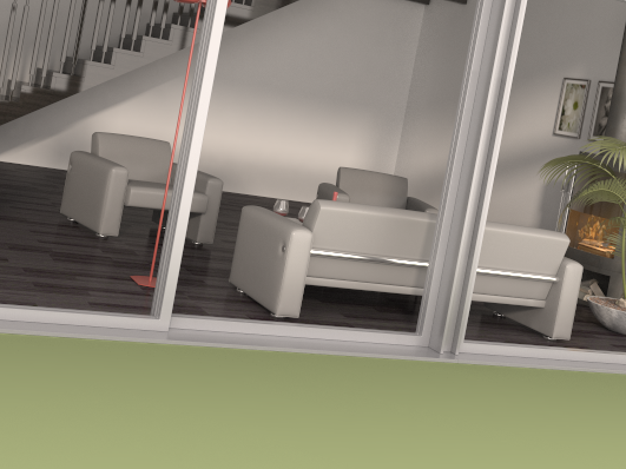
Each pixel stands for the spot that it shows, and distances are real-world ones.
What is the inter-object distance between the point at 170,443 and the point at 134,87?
332 inches

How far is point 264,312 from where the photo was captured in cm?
615

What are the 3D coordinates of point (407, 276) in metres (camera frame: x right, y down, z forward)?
(0.57, 0.25, 6.40)

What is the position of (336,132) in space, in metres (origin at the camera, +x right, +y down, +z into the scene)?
(0.29, -1.26, 12.80)

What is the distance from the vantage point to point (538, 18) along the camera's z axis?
10.8 m

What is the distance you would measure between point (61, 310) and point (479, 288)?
2.76 m

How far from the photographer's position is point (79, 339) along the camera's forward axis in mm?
4863

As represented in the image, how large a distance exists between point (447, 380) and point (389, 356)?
0.36m

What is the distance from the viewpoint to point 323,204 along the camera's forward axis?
5974 millimetres

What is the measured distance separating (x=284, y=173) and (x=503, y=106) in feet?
23.3

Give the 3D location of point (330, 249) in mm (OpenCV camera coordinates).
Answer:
(103, 82, 6108)

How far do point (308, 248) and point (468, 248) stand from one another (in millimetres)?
900

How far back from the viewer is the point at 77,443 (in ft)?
11.8

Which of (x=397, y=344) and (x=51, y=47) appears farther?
(x=51, y=47)

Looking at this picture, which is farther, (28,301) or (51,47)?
(51,47)

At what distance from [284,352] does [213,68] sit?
146 cm

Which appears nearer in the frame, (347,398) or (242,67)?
(347,398)

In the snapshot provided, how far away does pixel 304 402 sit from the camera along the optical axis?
453cm

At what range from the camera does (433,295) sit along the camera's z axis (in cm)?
589

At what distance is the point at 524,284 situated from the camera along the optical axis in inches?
266

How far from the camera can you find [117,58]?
34.7 ft

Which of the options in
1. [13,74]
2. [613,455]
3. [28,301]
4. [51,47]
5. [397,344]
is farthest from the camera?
[51,47]

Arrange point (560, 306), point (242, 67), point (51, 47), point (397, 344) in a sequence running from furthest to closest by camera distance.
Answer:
1. point (242, 67)
2. point (51, 47)
3. point (560, 306)
4. point (397, 344)
